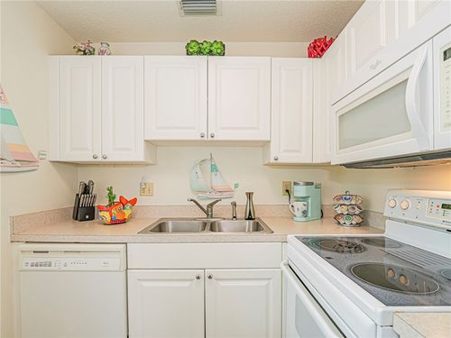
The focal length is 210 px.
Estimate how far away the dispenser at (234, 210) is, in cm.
167.0
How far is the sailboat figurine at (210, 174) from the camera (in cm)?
180.1
